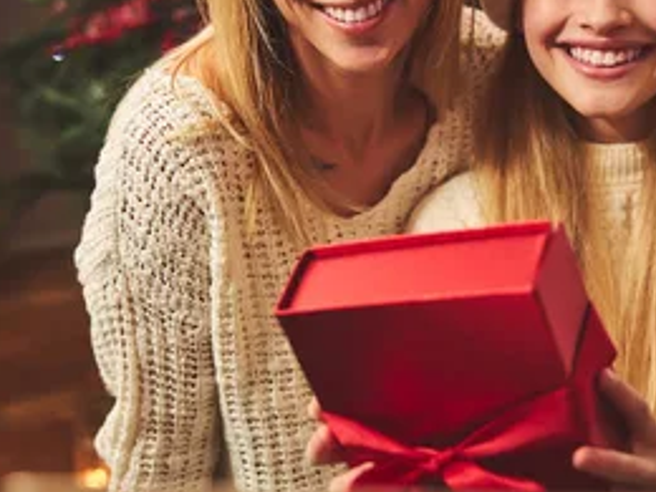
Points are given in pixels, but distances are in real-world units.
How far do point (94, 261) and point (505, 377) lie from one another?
618mm

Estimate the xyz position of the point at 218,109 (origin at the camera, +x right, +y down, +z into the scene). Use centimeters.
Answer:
(-9, -12, 127)

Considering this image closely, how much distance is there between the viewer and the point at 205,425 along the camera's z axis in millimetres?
1346

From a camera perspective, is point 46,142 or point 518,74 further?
point 46,142

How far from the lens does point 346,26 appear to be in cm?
122

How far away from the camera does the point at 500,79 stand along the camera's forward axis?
4.29ft

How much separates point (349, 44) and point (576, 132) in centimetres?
22

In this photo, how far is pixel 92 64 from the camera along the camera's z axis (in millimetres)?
2569

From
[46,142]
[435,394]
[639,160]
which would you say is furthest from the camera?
[46,142]

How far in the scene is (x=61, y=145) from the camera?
2516mm

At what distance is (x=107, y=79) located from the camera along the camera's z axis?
249 centimetres

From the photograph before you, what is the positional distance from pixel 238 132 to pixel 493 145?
221 mm

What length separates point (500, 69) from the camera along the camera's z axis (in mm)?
1317

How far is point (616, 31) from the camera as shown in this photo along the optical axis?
3.78 ft

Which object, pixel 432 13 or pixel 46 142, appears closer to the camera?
pixel 432 13

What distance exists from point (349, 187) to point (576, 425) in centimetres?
58

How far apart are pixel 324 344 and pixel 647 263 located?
20.5 inches

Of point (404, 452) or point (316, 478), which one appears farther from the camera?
point (316, 478)

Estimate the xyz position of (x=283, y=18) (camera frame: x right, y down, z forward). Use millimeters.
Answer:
(-39, -201, 1307)

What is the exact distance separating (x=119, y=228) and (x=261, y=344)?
0.52 feet

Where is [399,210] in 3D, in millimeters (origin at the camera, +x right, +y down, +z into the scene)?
(65, -32, 1335)

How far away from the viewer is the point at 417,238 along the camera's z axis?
750 mm

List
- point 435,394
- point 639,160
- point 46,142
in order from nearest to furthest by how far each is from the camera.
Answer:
point 435,394 → point 639,160 → point 46,142
